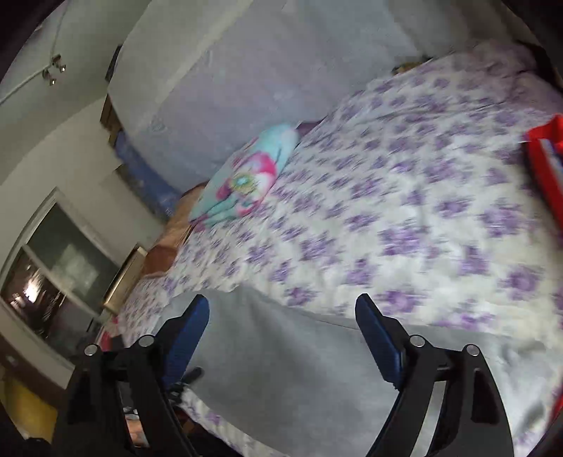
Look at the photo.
Input: Give the depth of the surface at [318, 294] relative to the camera. Use a full sentence.
Output: The estimated depth of the surface at [318, 294] from the camera is 312 mm.
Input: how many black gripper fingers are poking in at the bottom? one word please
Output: two
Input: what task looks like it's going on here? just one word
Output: bedmaking
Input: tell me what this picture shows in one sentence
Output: a tilted view of a bed with a white and purple floral cover, a grey cloth spread near the front, a teal and pink bundle farther back, and black gripper fingers at the bottom.
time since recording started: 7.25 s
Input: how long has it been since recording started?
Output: 7.25 seconds
Input: What's the depth to the white bedspread @ [405, 211]? Use a full sentence.
Output: The z-distance from the camera to the white bedspread @ [405, 211] is 303 mm.
Input: Does the camera see the surface at [240, 303] from a shorter distance than the surface at [126, 316]? (Y/N)
Output: Y
